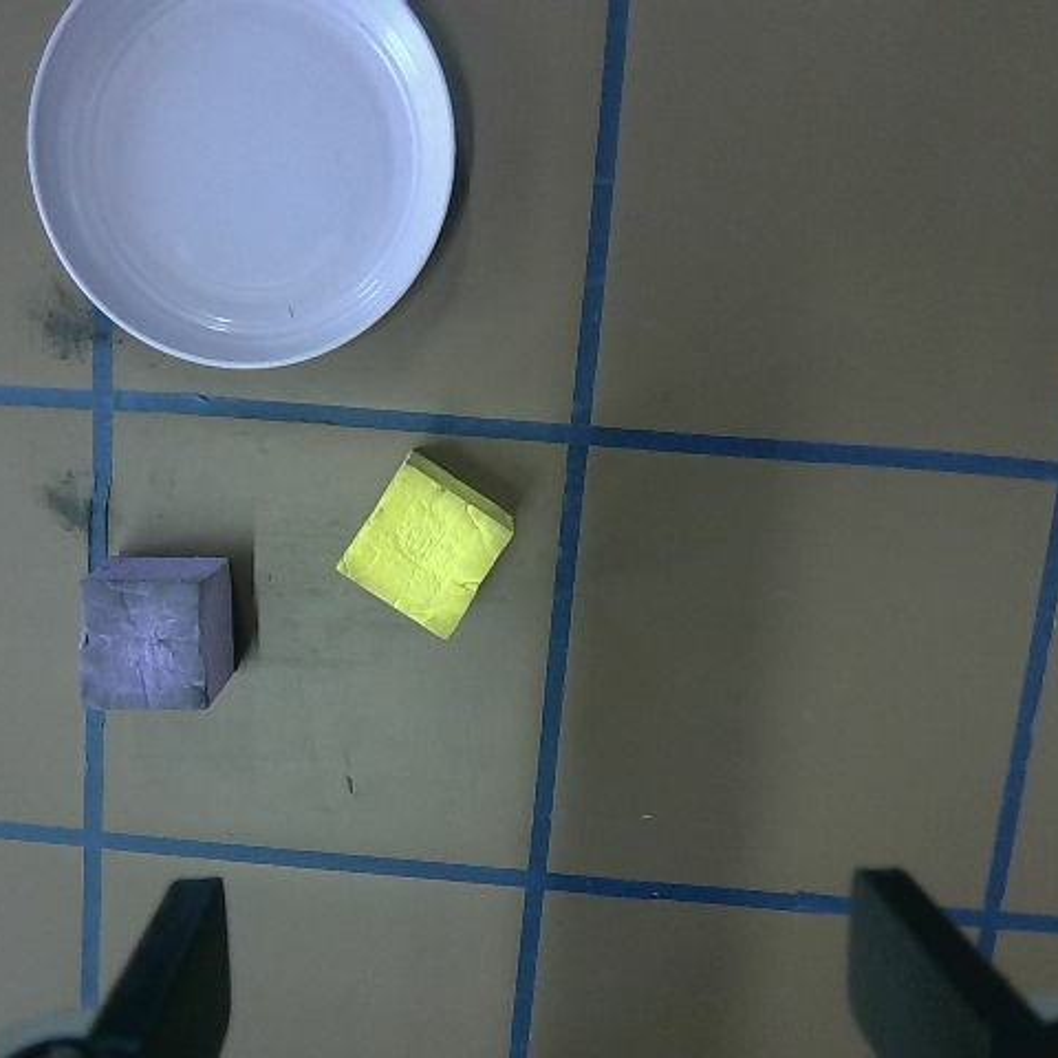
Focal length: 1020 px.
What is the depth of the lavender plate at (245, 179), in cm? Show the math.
Actual size ≈ 19.8 cm
Edge pixels: (31, 185), (452, 185)
Apparent size = 452 − 31 = 421 px
Depth = focal length × actual size ÷ apparent size = 1020 × 19.8 ÷ 421 = 48.0 cm
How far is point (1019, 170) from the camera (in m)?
0.481
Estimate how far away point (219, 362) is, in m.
0.492
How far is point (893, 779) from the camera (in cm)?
53.1
